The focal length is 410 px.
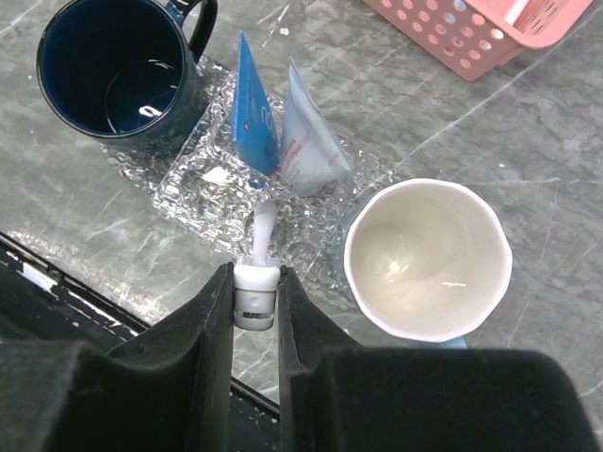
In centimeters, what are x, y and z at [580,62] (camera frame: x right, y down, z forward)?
(22.2, -13.1, 33.9)

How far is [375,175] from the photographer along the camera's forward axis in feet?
1.063

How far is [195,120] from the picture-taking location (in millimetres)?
282

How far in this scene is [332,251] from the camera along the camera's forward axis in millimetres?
321

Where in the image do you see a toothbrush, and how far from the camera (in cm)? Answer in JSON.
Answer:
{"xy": [263, 226], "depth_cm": 13.8}

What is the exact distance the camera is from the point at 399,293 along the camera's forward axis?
0.294m

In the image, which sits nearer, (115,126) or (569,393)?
(569,393)

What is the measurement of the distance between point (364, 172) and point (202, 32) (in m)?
0.157

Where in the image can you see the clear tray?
(191, 193)

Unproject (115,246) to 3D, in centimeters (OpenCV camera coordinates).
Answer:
(-14.7, 1.6, 31.2)

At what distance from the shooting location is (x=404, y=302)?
27.5 centimetres

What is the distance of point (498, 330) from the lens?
327 millimetres

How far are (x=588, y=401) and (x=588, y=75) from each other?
256 mm

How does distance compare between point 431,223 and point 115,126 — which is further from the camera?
point 115,126

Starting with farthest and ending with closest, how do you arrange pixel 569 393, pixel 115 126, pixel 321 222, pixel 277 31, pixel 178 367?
pixel 277 31
pixel 115 126
pixel 321 222
pixel 178 367
pixel 569 393

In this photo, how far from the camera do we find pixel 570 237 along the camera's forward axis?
1.093 ft

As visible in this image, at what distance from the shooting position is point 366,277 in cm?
31.3

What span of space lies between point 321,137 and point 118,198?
21.3cm

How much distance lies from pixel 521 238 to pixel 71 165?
0.360m
